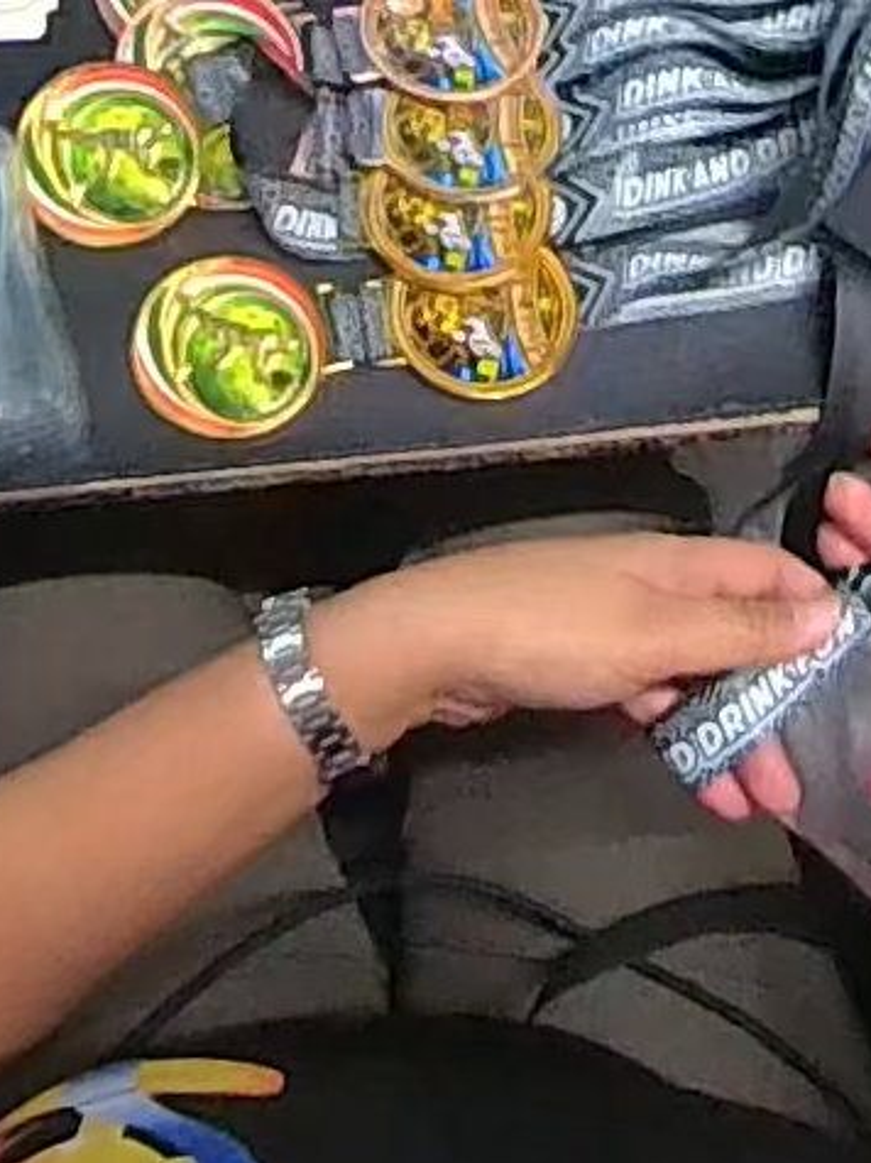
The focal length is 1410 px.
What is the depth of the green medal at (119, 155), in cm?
47.8
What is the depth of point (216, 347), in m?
0.467
